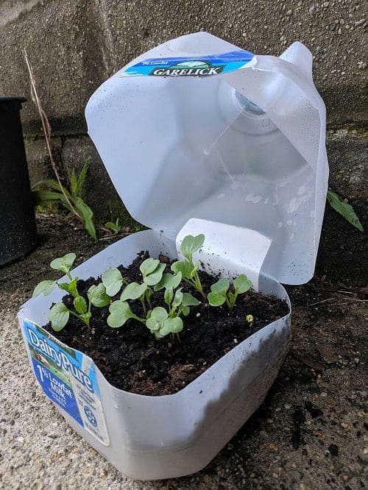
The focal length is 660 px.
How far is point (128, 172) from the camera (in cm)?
47.0
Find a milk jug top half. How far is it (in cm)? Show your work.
Location: (220, 145)
Opposite edges: (112, 76), (322, 209)
Apparent span = √((322 − 112)² + (209 − 76)²) = 249 px
Actual span ≈ 17.1 cm
Depth = focal length × actual span / apparent span = 660 × 17.1 / 249 = 45.3 cm
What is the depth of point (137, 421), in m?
0.341
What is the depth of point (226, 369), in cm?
36.1
